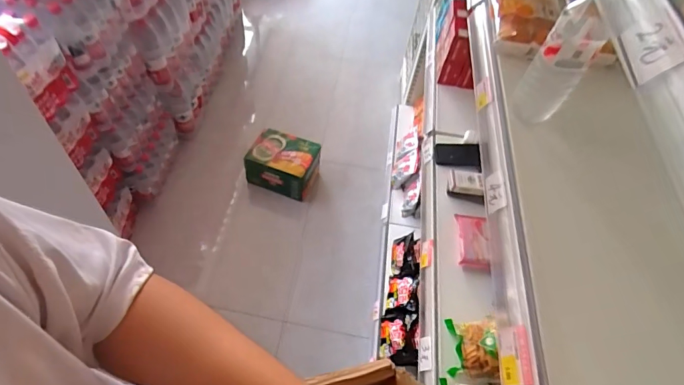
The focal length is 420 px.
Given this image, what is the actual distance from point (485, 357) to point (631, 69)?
61.6 centimetres

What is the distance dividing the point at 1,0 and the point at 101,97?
1.226 feet

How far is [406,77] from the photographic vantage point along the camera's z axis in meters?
2.10

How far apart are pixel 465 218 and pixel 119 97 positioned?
3.867ft

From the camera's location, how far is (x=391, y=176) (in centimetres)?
174.1

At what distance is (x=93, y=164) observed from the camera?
1.30 metres

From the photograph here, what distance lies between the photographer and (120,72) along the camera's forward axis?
1.35 meters

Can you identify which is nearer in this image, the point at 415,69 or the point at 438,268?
the point at 438,268

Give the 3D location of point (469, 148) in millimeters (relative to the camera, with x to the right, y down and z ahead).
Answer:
(339, -117, 1185)

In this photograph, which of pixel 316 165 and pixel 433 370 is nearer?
pixel 433 370

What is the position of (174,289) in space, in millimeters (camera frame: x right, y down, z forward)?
(-167, 97, 397)

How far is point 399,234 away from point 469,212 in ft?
1.76

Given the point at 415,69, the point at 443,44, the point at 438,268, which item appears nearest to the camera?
the point at 438,268

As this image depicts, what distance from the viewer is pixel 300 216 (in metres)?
1.88

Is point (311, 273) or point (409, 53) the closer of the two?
point (311, 273)

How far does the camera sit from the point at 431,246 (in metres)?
1.04

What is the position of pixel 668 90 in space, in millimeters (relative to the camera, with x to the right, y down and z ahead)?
(237, -74, 339)

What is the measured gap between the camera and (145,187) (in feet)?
5.33

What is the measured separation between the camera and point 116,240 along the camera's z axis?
1.311 feet

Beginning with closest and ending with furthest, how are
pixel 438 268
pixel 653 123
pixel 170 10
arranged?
pixel 653 123 < pixel 438 268 < pixel 170 10

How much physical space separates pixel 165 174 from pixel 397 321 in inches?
44.04

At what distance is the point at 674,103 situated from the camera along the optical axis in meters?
0.33

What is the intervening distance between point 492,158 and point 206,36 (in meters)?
1.66
